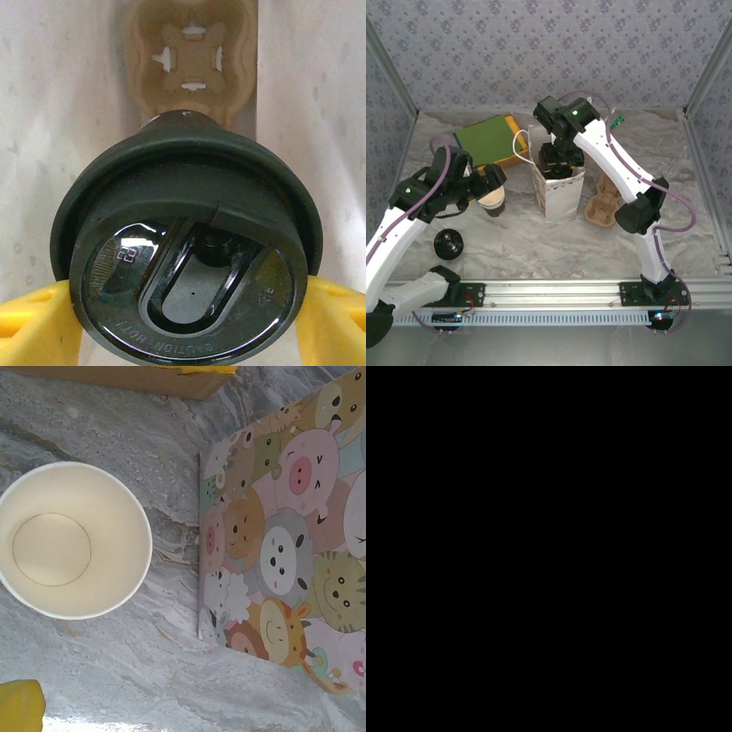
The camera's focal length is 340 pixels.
- fingertip-to-cup @ (70, 551) distance (centimeters): 22.8
